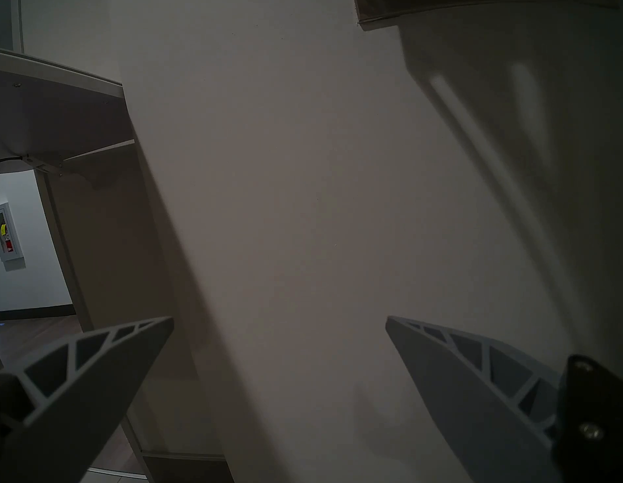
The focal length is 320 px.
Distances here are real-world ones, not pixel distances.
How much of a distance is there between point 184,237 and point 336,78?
0.827 feet

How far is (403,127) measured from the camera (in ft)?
1.101

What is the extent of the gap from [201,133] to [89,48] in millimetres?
524

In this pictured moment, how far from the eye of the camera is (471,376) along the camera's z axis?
0.241 feet

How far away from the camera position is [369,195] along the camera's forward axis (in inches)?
13.92

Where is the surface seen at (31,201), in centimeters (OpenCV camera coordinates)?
(-243.6, -34.5, 234.0)

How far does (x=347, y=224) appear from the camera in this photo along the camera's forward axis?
0.362 m

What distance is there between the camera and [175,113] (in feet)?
1.124

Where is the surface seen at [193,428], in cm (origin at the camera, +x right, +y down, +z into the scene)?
(-30.8, 50.4, 79.0)

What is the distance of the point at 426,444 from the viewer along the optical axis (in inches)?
16.66

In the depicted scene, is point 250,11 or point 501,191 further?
point 501,191

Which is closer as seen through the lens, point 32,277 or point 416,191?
point 416,191

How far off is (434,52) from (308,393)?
1.411 ft

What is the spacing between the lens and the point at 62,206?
0.662 m

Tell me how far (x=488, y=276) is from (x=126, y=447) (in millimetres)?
1352

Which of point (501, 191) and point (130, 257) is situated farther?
point (130, 257)

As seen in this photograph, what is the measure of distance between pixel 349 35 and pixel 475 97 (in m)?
0.147

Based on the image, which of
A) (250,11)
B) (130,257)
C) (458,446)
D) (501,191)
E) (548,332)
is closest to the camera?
(458,446)

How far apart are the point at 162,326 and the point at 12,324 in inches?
156.71

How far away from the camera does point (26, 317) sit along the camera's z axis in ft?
8.702

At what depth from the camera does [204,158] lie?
1.158ft

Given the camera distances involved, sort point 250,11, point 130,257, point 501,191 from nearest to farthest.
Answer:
1. point 250,11
2. point 501,191
3. point 130,257

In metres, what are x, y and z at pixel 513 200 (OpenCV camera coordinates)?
(0.223, -0.044, 0.346)
